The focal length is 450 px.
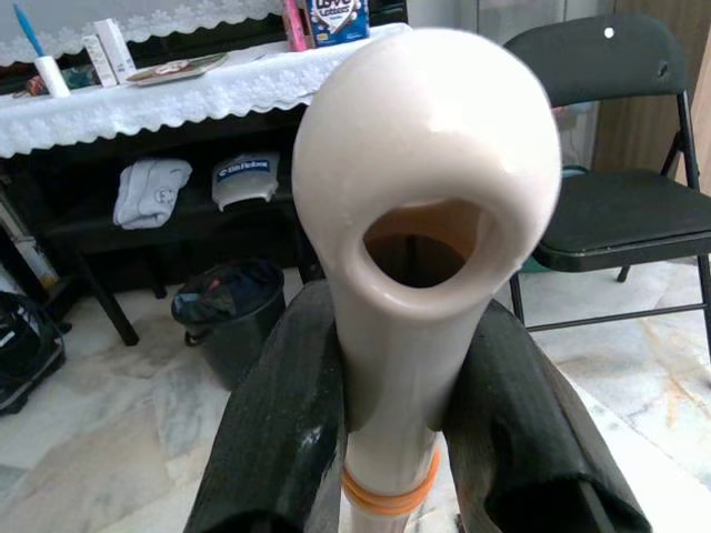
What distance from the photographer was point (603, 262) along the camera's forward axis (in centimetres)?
81.1

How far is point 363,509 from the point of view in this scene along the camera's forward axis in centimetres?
10.4

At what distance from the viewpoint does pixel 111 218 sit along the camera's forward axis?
1.13 meters

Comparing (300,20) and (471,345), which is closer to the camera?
(471,345)

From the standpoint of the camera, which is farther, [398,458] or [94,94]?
[94,94]

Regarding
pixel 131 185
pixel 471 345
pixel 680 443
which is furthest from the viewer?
pixel 131 185

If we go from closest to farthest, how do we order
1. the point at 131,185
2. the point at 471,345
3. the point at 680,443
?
the point at 471,345
the point at 680,443
the point at 131,185

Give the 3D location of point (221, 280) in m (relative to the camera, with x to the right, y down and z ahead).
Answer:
(-0.342, 0.034, 1.123)

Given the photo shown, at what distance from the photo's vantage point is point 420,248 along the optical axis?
6.4cm

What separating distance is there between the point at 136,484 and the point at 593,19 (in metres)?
1.40

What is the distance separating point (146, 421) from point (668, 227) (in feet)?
4.04

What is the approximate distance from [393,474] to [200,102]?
1112mm

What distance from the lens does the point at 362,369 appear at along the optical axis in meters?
0.07

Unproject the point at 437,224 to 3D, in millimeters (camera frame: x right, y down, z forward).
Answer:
(10, -6, 61)

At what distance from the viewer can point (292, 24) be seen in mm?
1025

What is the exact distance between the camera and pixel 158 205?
3.601 ft

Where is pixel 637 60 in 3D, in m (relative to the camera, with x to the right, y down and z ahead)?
(0.574, -0.427, 0.935)

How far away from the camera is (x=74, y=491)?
0.99 metres

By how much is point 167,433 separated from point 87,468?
18.0cm

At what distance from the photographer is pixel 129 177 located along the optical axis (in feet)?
3.73

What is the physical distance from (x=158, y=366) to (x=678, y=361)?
4.371ft

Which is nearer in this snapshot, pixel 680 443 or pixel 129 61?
pixel 680 443
